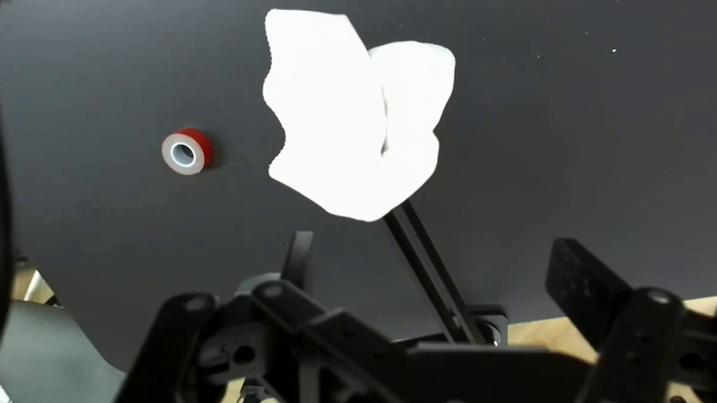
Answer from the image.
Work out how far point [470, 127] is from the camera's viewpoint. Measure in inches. about 19.0 inches
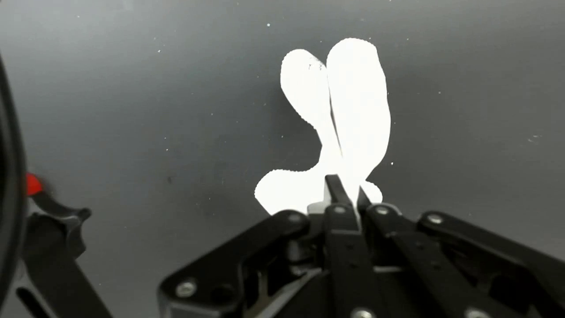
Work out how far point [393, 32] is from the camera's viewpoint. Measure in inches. about 12.4 inches
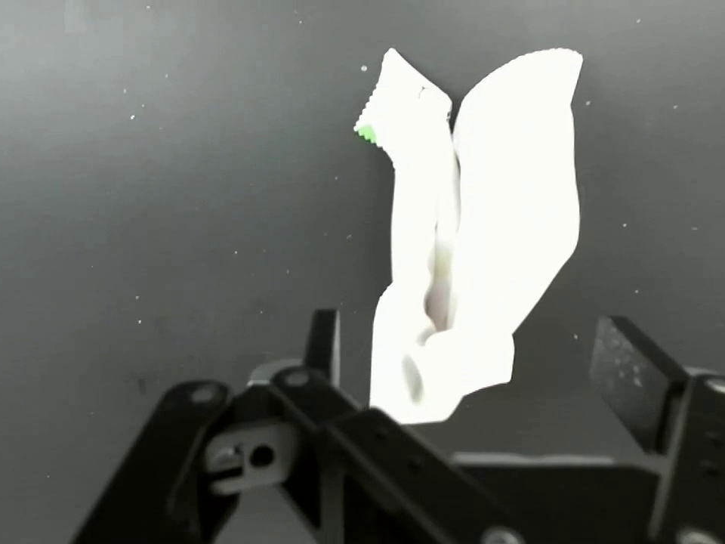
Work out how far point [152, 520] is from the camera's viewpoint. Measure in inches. about 3.1 inches
